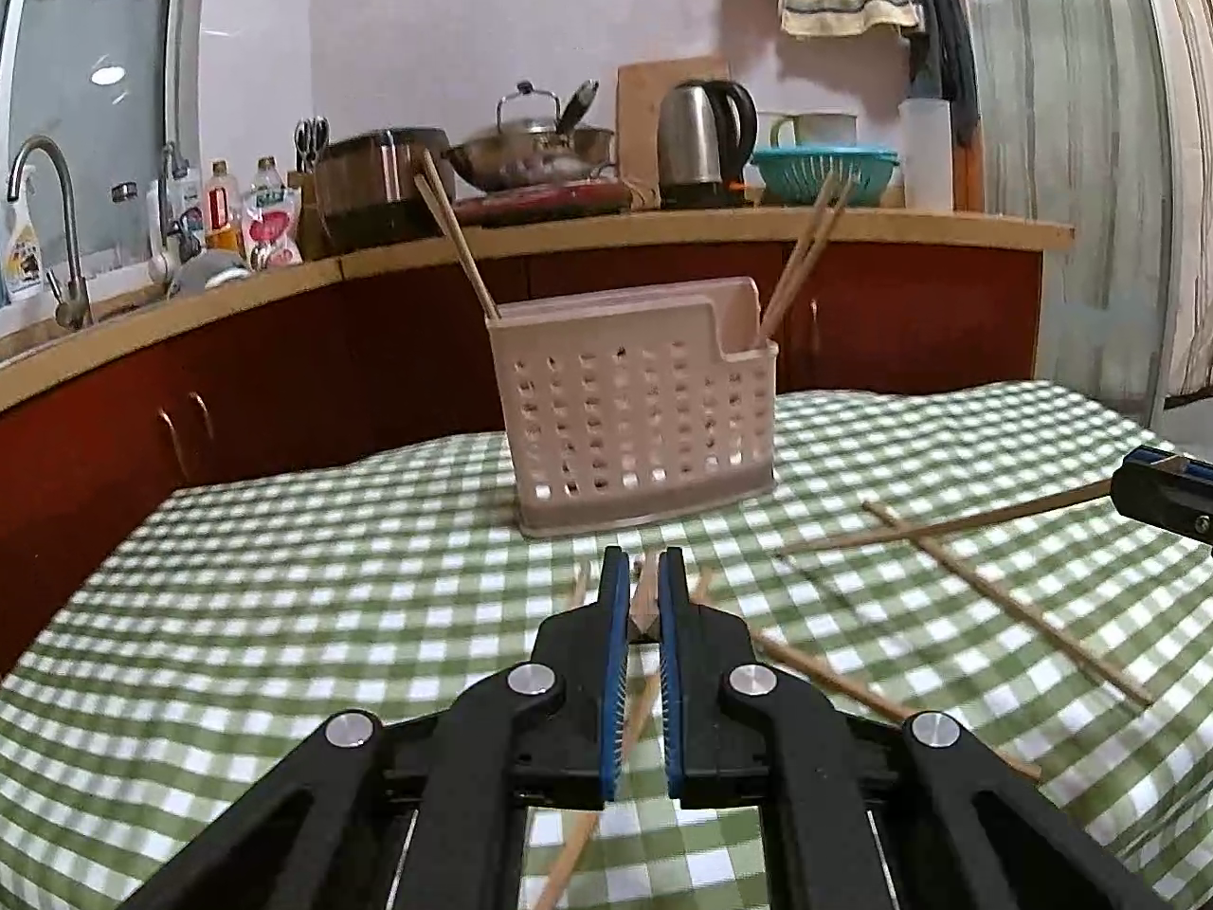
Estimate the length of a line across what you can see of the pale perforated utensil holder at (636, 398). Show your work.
True size: about 17.9 cm
Edges: (505, 423), (774, 386)
Apparent size = sqrt((774 - 505)^2 + (423 - 386)^2) = 272 px
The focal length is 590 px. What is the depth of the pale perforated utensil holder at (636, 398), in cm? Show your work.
Depth = focal length * true size / apparent size = 590 * 17.9 / 272 = 38.8 cm
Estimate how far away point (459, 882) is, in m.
0.04
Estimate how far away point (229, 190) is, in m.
0.96
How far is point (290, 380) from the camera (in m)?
0.78
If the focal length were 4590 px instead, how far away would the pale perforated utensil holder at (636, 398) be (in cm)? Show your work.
Depth = focal length * true size / apparent size = 4590 * 17.9 / 272 = 302.1 cm
